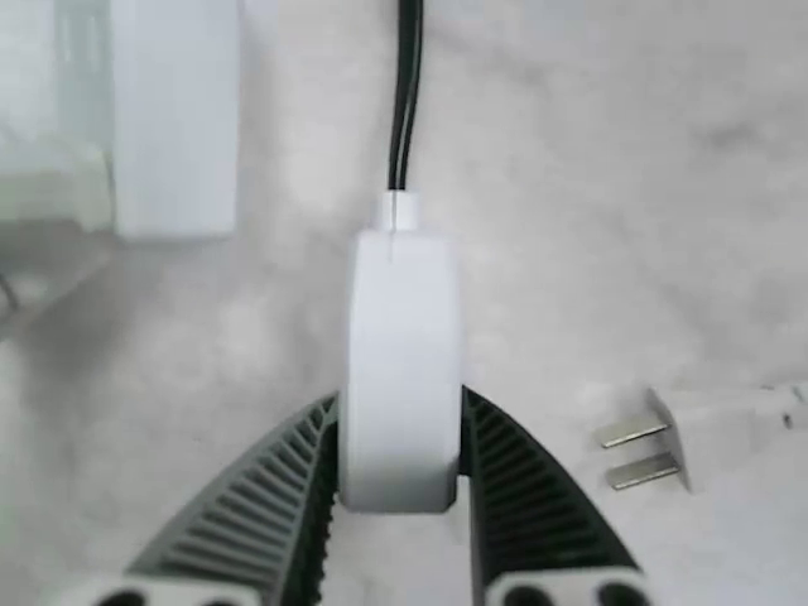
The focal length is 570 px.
> Give me the longest visible dimension of the white plug near (402, 342). [inches]
2.3 inches
> How far into the scene is the loose two-prong plug near (720, 436), counting from the camera? [inches]
4.9 inches
> Please work out how wide the white plug near (402, 342) is. [inches]
0.8 inches
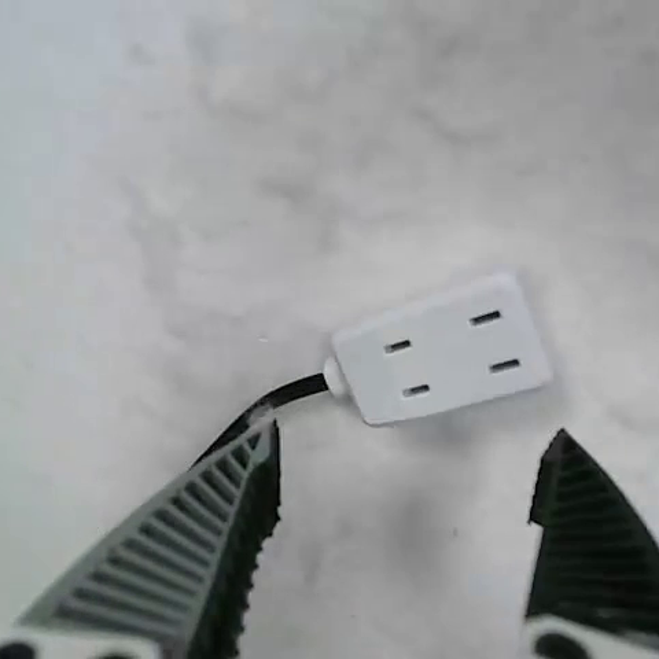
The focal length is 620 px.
> Give me the longest visible dimension of the small white outlet block. [inches]
1.8 inches
> How far into the scene is the small white outlet block, counting from the camera? [inches]
5.6 inches
> Please work out how wide the small white outlet block is. [inches]
1.0 inches
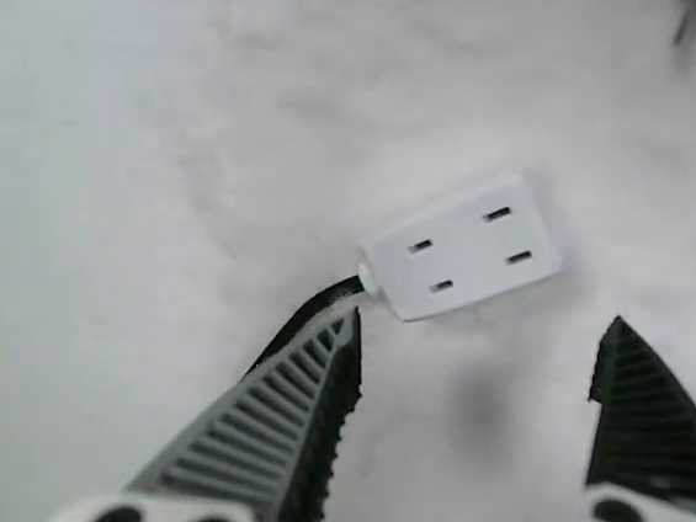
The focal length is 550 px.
> How far into the scene is the white outlet socket, counting from the camera? [inches]
5.5 inches
> Please work out how wide the white outlet socket is. [inches]
1.1 inches
